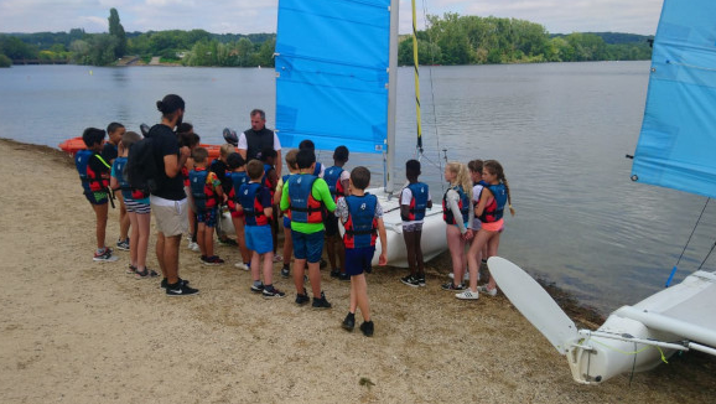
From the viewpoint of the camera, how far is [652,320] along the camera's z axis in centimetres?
478

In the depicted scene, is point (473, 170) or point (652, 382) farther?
point (473, 170)

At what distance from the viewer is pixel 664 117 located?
5.88 meters

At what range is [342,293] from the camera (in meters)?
6.83

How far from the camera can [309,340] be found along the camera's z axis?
5.44 metres

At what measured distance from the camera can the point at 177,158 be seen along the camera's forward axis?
224 inches

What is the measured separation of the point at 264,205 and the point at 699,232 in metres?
10.3

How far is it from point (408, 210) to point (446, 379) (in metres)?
2.57

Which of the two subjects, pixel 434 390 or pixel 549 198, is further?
pixel 549 198

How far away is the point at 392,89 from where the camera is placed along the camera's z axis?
8.58m

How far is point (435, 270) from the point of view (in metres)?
8.38

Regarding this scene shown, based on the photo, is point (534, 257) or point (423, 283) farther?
point (534, 257)

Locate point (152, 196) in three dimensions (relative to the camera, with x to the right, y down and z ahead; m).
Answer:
(-2.31, -0.07, 5.89)

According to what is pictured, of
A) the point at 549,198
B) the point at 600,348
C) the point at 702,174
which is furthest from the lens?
the point at 549,198

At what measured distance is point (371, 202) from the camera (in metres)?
5.40

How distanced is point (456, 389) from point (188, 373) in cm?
242

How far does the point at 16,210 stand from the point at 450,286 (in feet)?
26.8

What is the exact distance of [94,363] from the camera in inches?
188

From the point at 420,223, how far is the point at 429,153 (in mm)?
14828

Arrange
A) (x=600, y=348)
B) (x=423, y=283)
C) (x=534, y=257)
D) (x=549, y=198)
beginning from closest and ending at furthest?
(x=600, y=348), (x=423, y=283), (x=534, y=257), (x=549, y=198)

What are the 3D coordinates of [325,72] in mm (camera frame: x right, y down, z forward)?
(-553, -2182, 8746)

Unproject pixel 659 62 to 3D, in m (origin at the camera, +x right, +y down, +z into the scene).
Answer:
(3.36, -1.55, 5.77)

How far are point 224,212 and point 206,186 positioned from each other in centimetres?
177
